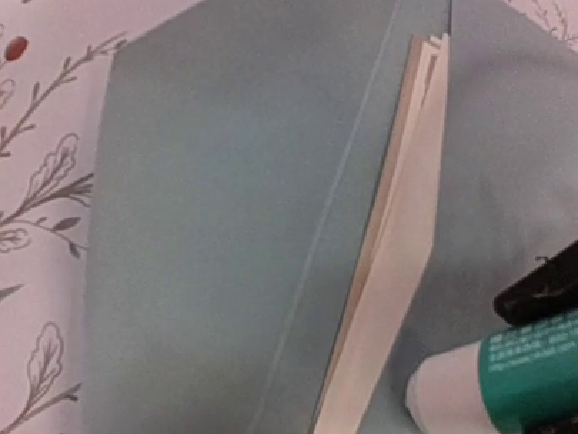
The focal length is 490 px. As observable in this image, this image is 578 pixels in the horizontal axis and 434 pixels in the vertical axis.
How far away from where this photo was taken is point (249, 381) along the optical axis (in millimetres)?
97

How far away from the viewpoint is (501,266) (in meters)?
0.123

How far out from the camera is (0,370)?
0.281 ft

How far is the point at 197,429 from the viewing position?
0.090m

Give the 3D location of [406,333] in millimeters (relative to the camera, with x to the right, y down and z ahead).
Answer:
(27, 27, 110)

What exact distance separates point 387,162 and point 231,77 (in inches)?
1.77

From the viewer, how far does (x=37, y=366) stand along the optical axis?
8.8 cm

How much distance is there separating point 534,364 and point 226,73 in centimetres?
9.5

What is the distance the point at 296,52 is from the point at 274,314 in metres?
0.069

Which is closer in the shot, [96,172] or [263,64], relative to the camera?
[96,172]

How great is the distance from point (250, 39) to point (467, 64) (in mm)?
70

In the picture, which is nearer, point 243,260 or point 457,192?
point 243,260

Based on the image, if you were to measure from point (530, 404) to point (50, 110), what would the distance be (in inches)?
4.78

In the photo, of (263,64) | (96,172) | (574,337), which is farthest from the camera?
(263,64)

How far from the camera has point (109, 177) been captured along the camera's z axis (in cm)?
10.0

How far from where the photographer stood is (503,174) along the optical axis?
133 mm

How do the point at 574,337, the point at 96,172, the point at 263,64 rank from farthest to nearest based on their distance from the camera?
the point at 263,64 → the point at 96,172 → the point at 574,337

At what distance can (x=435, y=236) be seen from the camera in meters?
0.120

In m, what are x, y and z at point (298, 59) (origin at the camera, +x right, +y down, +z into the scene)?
(0.002, -0.042, 0.125)

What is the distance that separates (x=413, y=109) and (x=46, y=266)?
0.102 m

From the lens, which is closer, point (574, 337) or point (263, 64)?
point (574, 337)

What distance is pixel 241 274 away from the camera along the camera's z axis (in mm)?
103

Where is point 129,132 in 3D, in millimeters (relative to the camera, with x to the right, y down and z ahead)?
(-36, -19, 104)
